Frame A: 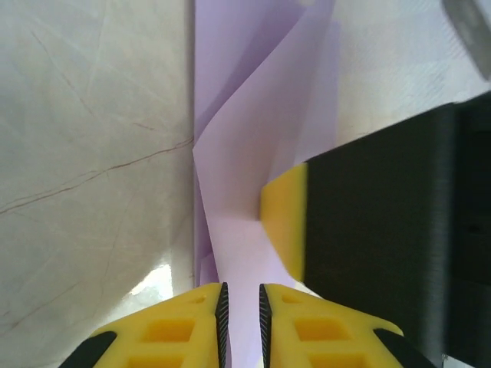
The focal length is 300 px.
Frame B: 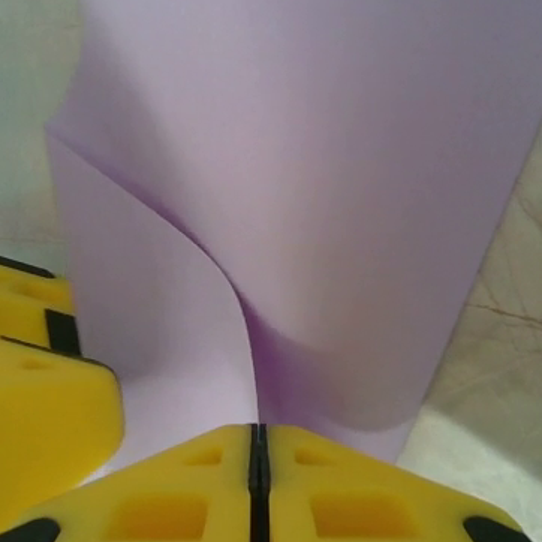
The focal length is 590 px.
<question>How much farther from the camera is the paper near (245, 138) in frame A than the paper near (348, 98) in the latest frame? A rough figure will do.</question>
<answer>0.03 metres</answer>
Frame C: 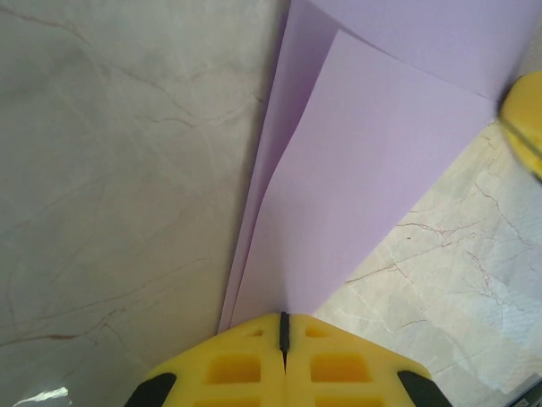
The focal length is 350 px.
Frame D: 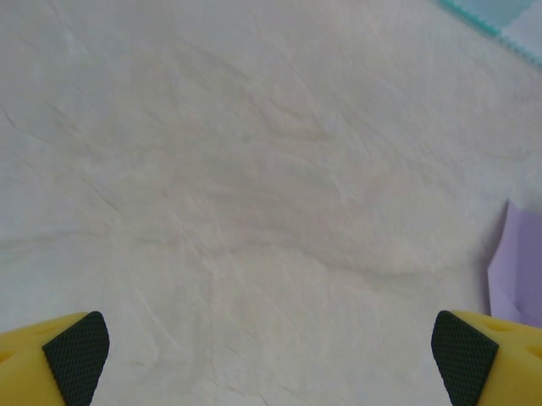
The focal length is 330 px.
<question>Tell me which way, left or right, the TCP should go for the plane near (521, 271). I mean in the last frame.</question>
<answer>right</answer>
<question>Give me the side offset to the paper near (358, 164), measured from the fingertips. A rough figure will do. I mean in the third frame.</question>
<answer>0.02 metres to the right</answer>
